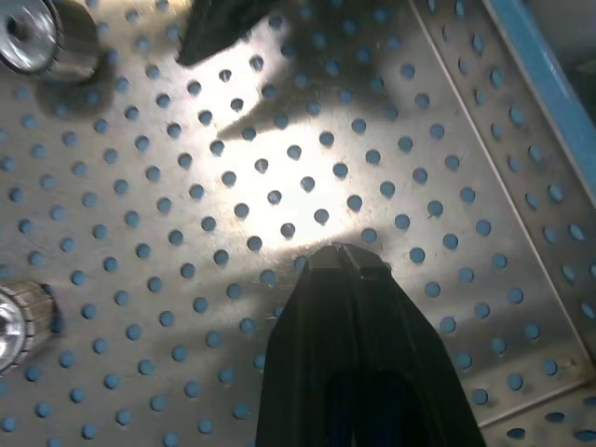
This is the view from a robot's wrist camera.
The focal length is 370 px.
Tell me the distance from the camera to pixel <381, 147>. Measure in m. Just the number.
Answer: 0.155
Out of pixel <435, 348> and pixel <178, 345>, which is closer in?
Answer: pixel <435, 348>
Give me the range from the camera to pixel <514, 308>. Measure in m. Just the number.
Answer: 0.152
how far is it pixel <435, 348> to pixel <178, 345>
Measure in m. Just the number.
Answer: 0.111
Is pixel <347, 16> nearer to the camera than pixel <64, 64>, or the other way round?
Answer: pixel <64, 64>
